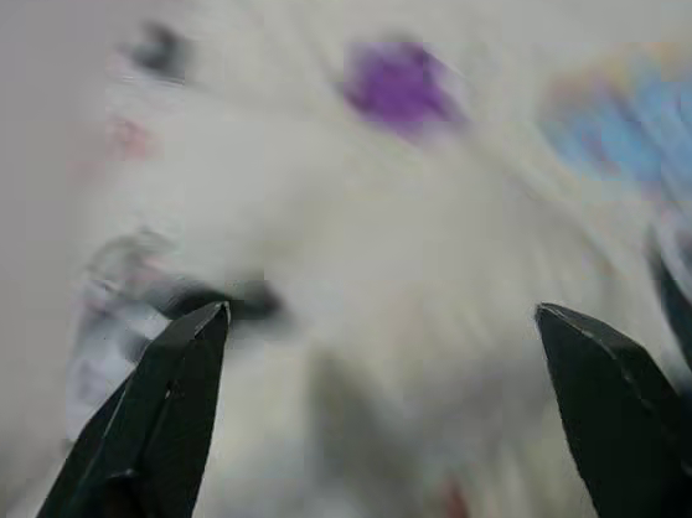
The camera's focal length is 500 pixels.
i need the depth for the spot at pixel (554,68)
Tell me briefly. The depth of the spot at pixel (554,68) is 386 mm.
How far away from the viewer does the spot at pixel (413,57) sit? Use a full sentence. The camera sees the spot at pixel (413,57) at a depth of 431 mm.
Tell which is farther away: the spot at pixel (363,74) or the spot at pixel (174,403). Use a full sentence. Comparing how far the spot at pixel (363,74) and the spot at pixel (174,403) are from the camera, the farther is the spot at pixel (363,74).
